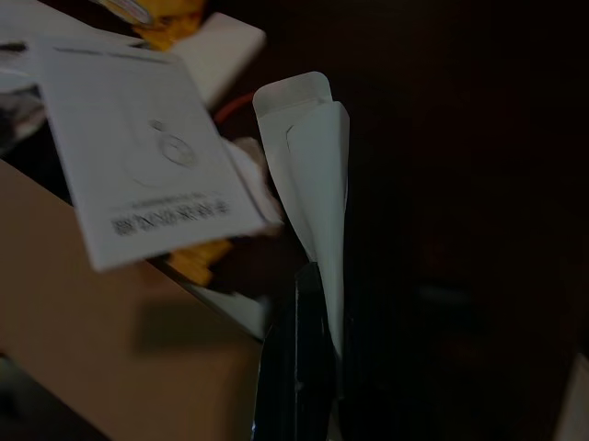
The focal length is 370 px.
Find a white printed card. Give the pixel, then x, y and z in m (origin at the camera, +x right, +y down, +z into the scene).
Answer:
[138, 175], at (-0.047, -0.013, 0.114)

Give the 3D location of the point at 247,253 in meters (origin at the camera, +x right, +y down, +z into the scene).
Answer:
(-0.016, 0.012, 0.126)

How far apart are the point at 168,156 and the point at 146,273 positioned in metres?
0.04

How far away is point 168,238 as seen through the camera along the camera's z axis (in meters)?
0.11

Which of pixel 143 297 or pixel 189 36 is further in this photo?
pixel 189 36

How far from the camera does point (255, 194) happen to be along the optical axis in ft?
0.43

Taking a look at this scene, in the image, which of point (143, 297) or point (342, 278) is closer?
point (342, 278)

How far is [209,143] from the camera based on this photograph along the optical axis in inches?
5.40

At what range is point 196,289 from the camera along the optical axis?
11.5 cm

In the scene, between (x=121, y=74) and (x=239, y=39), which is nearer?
(x=121, y=74)

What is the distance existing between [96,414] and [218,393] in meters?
0.03

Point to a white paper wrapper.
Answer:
(313, 175)

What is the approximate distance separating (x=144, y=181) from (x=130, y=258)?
26 millimetres

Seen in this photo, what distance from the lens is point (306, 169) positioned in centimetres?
10.6

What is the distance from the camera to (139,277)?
110mm

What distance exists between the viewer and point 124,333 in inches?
4.10

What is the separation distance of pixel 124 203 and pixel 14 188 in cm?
3.7

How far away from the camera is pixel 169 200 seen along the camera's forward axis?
0.372 feet

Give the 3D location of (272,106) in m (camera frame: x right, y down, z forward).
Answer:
(-0.008, -0.040, 0.136)
